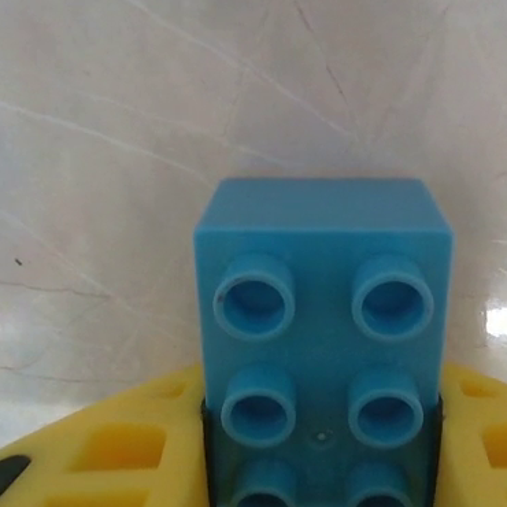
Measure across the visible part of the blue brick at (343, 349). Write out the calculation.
True size ≈ 3.1 cm
Opposite edges: (203, 349), (441, 349)
Size in the image = 441 − 203 = 238 px
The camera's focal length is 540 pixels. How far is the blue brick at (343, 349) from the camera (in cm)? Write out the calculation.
Distance from the camera = focal length × true size ÷ size in the image = 540 × 3.1 ÷ 238 = 7.0 cm
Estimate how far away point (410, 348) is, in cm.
7.0
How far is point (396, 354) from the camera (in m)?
0.070
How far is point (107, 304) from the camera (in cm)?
8.9
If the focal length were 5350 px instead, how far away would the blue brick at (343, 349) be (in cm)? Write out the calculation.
Distance from the camera = focal length × true size ÷ size in the image = 5350 × 3.1 ÷ 238 = 69.7 cm
